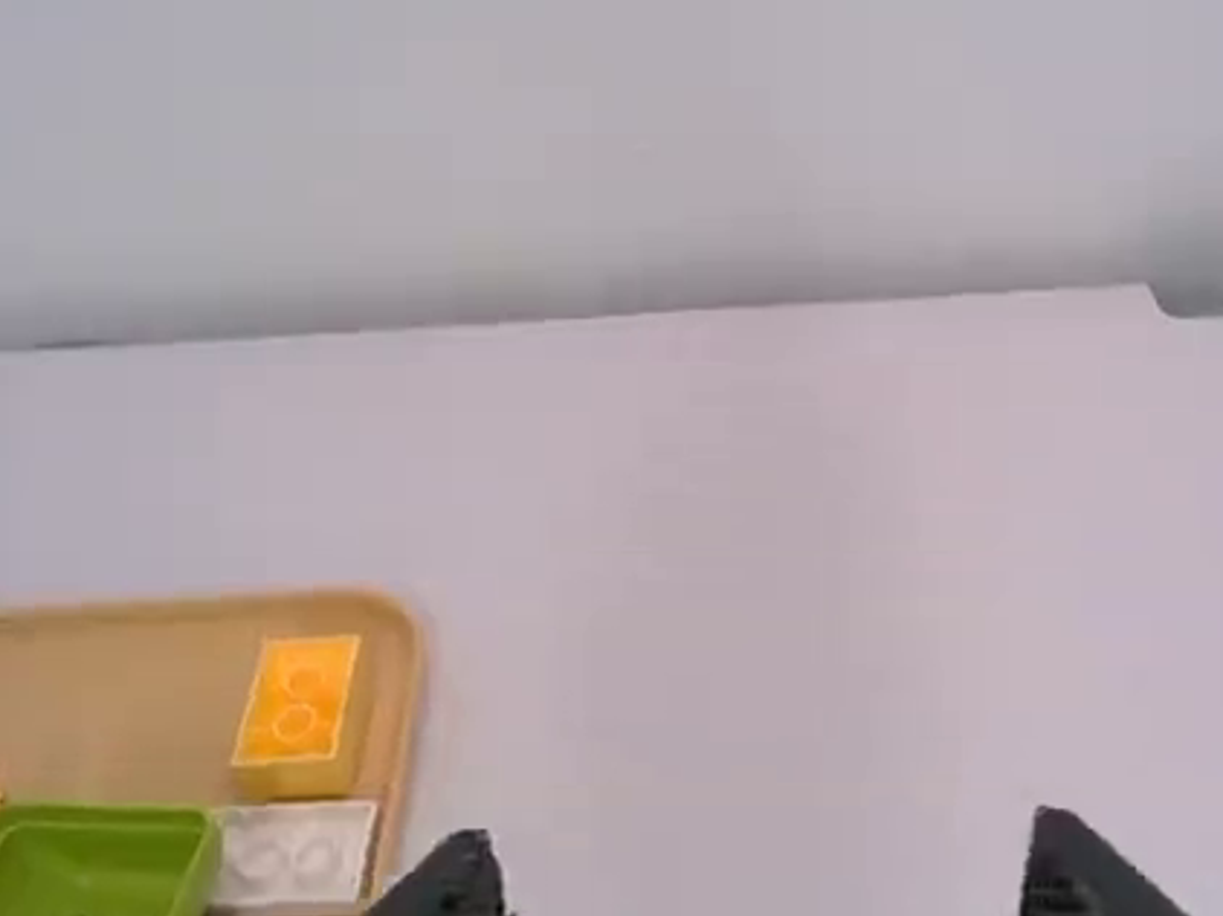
depth to the small yellow plastic block at column 302, row 720: 35 centimetres
true width of the small yellow plastic block at column 302, row 720: 4 centimetres
the small yellow plastic block at column 302, row 720 measured length: 5 centimetres
